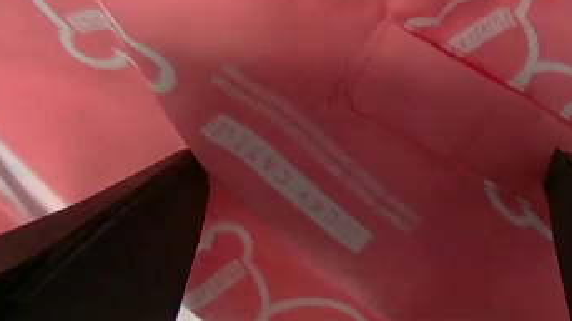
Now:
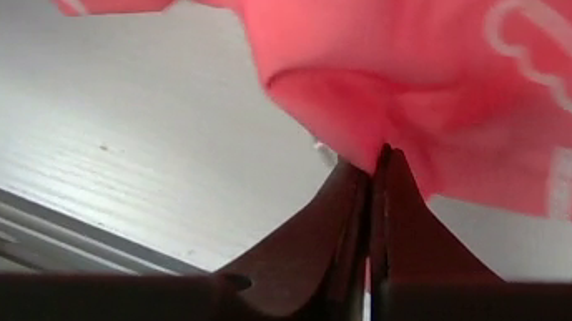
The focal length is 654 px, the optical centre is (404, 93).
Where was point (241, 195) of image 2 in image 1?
out of view
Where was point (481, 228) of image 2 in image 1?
out of view
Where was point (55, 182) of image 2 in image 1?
out of view
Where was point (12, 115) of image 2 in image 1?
out of view
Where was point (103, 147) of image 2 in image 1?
out of view
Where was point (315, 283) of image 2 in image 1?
on the gripper
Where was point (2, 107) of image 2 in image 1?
out of view
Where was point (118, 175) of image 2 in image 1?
out of view
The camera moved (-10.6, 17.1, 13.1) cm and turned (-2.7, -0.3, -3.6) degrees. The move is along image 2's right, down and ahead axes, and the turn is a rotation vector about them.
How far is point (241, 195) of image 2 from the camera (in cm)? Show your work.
Same point in image 1: out of view, so can't triangulate
Estimated depth ≈ 20.7 cm
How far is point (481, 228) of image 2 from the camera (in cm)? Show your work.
Same point in image 1: out of view, so can't triangulate
Estimated depth ≈ 19.1 cm
